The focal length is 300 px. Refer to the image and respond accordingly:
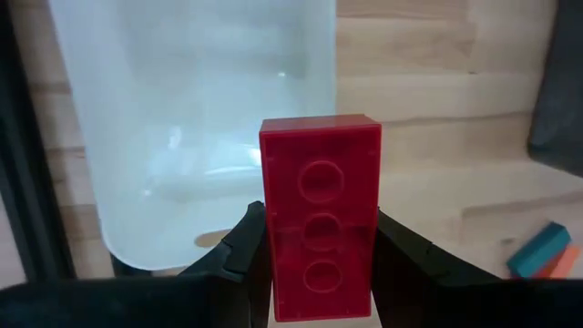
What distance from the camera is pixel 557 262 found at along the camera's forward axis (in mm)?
335

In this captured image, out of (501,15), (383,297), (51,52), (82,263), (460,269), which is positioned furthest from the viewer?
(501,15)

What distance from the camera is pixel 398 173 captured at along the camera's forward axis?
274mm

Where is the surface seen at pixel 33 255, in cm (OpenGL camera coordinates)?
(-18.3, -6.2, -20.5)

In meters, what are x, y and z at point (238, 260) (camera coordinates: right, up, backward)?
(-0.012, -0.021, -0.065)

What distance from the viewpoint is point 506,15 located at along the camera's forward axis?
0.259m

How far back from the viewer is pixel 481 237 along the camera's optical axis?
12.48 inches

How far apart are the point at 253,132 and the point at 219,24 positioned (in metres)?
0.081

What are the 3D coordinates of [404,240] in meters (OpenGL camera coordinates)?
(0.028, -0.019, -0.076)

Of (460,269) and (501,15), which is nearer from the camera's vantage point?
(460,269)

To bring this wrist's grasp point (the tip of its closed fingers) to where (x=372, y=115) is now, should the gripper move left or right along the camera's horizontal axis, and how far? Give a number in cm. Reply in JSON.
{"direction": "right", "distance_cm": 5.7}

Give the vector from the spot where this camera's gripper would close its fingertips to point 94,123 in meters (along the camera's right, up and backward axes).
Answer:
(-0.110, 0.041, -0.037)

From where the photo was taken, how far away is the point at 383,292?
0.082 metres

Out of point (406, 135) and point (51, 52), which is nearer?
point (51, 52)

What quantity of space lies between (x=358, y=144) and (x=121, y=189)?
5.78 inches

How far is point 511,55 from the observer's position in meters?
0.270

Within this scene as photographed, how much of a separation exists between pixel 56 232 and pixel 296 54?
0.715ft

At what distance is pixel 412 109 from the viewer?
0.261m

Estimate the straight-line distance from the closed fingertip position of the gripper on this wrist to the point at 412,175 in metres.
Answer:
0.197

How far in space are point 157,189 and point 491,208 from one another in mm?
326

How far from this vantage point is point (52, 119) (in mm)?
204

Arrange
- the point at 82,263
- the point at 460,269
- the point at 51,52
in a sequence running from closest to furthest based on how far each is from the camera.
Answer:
1. the point at 460,269
2. the point at 51,52
3. the point at 82,263

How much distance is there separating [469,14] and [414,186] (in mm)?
157

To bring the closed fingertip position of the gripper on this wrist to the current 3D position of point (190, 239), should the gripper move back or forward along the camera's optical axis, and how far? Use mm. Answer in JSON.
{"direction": "forward", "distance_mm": 65}

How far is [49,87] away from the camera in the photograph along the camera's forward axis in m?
0.199

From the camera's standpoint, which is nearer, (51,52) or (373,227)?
(373,227)

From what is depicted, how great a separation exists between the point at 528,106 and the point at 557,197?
0.120m
